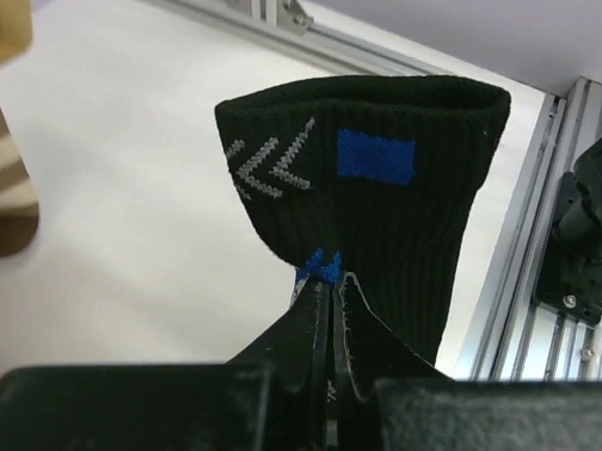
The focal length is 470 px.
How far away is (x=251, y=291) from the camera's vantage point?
466mm

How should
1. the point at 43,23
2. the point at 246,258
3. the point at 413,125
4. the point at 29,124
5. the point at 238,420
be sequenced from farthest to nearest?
1. the point at 43,23
2. the point at 29,124
3. the point at 246,258
4. the point at 413,125
5. the point at 238,420

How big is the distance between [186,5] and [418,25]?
1.173ft

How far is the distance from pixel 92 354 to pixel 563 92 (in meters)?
0.737

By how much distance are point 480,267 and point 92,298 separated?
1.298ft

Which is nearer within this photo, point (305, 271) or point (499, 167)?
point (305, 271)

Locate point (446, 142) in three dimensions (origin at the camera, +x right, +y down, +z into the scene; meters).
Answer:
(0.038, -0.022, 0.121)

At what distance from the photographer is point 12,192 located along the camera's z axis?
0.427 meters

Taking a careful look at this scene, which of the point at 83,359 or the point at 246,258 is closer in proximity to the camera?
the point at 83,359

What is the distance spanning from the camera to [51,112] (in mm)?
576

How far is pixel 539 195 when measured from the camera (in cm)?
55.5

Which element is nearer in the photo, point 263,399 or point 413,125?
point 263,399

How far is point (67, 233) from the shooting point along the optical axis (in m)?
0.489

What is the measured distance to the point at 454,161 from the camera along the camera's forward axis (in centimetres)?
12.4

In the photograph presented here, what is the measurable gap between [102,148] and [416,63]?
0.413m

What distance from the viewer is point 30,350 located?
0.423m

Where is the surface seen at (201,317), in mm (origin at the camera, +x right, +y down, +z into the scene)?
(-94, 88, 448)

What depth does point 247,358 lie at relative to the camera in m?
0.083

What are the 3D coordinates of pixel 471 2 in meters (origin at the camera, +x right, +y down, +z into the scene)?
(0.251, -0.329, 0.669)

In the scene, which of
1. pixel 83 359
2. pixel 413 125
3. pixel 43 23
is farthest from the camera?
pixel 43 23

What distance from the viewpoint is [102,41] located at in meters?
0.653

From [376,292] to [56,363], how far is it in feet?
1.221

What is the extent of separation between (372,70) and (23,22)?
47.1 centimetres
